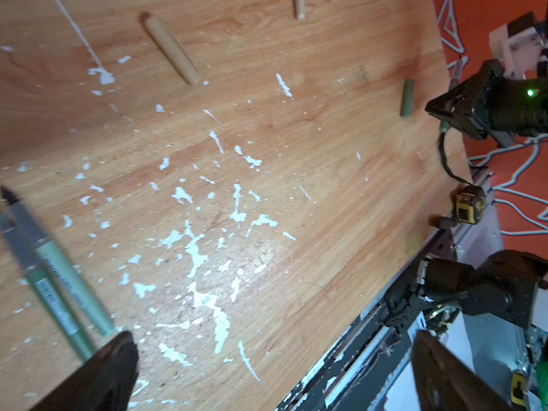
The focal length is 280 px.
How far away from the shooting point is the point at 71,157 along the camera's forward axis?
0.200m

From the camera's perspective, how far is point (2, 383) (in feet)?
0.611

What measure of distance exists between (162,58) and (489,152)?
0.671m

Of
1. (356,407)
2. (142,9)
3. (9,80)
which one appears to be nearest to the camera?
(9,80)

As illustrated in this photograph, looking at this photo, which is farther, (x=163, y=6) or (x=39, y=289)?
(x=163, y=6)

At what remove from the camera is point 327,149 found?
13.50 inches

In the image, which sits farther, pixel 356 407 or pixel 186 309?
pixel 356 407

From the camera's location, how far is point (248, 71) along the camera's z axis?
279 millimetres

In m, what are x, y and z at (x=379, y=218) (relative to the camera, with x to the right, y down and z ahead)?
(0.152, 0.016, 0.403)

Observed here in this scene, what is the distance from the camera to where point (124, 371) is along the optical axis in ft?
0.303

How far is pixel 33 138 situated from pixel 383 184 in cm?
39.5

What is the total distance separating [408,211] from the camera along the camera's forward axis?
0.442 metres

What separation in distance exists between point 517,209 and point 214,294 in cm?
67.9

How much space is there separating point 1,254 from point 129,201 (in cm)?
8.3

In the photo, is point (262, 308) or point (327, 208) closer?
point (262, 308)

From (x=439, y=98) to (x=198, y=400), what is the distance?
1.558 feet

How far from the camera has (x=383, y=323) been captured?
417mm

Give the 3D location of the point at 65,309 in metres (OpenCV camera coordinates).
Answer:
(-0.147, 0.068, 0.196)

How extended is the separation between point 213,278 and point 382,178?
27.6 centimetres

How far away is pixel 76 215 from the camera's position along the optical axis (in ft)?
0.670

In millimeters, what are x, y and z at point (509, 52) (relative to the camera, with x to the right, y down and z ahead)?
(319, -195, 369)

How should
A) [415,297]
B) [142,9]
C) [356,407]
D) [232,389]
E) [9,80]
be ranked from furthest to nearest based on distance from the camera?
[415,297]
[356,407]
[232,389]
[142,9]
[9,80]

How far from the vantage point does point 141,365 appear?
23.3cm
